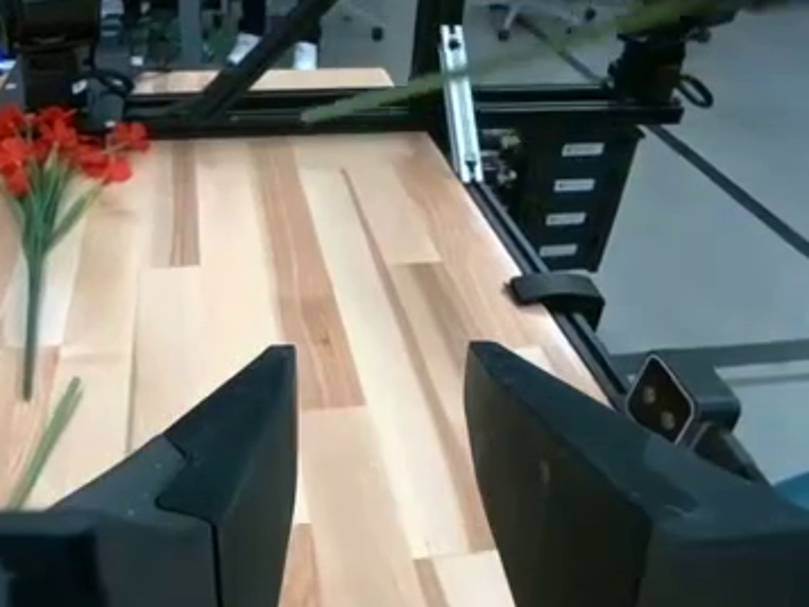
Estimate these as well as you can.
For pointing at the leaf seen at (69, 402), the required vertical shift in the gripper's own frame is down.
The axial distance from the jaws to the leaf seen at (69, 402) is 26cm.
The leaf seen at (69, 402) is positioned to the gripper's left.
